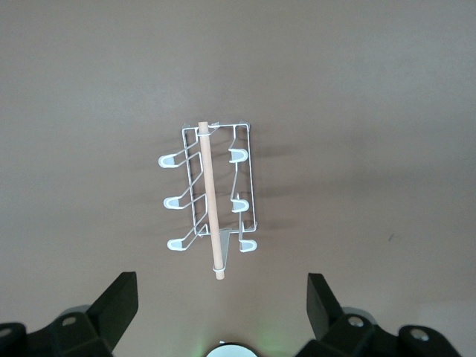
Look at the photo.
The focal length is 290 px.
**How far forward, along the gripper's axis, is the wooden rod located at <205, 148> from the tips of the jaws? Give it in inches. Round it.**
10 inches

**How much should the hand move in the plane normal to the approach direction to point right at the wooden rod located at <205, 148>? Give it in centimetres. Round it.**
left: 4 centimetres; up: 9 centimetres

